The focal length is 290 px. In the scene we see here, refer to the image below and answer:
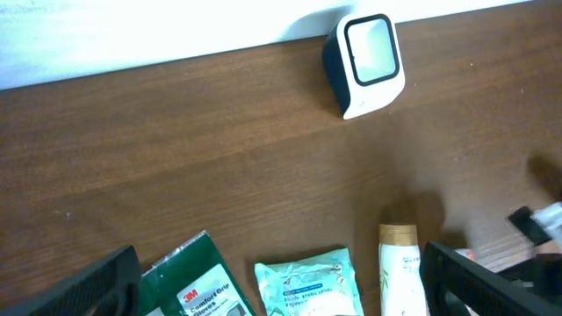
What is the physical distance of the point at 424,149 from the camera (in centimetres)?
44.7

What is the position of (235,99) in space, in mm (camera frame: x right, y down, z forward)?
(-66, -83, 404)

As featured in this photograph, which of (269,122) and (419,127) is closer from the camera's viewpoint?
(269,122)

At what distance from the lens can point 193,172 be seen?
372 millimetres

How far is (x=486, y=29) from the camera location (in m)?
0.526

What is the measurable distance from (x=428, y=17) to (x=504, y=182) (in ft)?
1.024

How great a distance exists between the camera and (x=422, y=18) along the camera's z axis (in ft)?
1.645

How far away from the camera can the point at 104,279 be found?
7.7cm

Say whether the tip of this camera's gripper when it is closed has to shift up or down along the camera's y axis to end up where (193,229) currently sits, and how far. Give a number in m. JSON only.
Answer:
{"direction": "down", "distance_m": 0.056}

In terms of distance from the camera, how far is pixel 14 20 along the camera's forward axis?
0.266 m

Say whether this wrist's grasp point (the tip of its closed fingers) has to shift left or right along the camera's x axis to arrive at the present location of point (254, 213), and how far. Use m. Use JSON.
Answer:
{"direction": "left", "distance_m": 0.036}

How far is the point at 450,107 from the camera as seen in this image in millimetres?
474

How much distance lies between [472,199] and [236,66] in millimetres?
419

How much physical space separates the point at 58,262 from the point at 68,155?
0.412ft

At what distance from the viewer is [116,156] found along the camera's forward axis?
35.8cm

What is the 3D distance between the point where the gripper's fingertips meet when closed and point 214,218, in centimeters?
28.7

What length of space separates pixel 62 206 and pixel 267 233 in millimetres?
248

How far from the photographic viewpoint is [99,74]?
37.5cm

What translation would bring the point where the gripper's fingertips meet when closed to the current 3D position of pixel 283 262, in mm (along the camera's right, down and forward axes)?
(2, 101, 276)

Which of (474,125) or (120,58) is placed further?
(474,125)

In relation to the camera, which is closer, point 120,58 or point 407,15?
point 120,58

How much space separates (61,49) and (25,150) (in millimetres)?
131

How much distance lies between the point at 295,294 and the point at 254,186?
0.467ft

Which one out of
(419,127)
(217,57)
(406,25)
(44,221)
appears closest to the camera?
(44,221)

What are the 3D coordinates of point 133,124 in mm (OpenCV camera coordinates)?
(-194, -45, 370)

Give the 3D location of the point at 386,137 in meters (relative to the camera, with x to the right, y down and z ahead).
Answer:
(0.161, -0.033, 0.438)

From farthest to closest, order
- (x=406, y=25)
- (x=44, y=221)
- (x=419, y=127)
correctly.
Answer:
(x=406, y=25) > (x=419, y=127) > (x=44, y=221)
